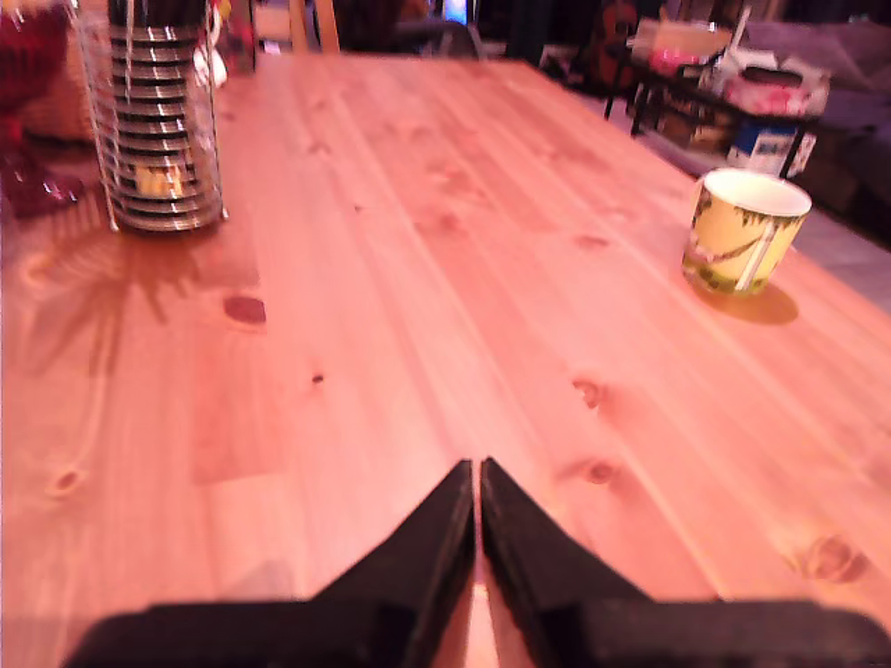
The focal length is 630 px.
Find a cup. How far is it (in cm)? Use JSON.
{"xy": [749, 215], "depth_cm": 48.5}
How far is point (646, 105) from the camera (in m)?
2.587
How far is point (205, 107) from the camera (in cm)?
48.2
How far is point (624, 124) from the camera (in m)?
3.230
